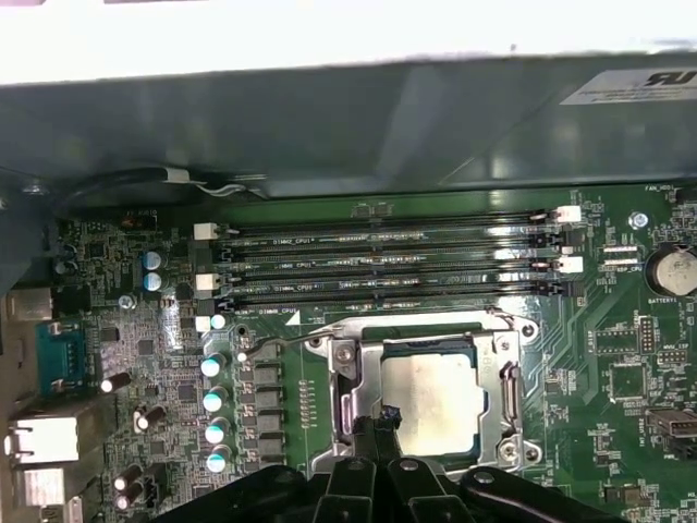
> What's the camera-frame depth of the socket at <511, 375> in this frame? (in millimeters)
roughly 188 mm
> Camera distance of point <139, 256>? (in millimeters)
roughly 192 mm
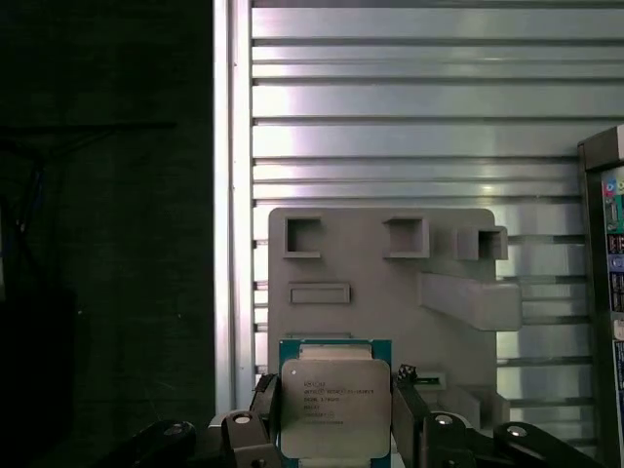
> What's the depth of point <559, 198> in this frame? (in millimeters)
roughly 382 mm
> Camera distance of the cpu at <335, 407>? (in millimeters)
roughly 149 mm
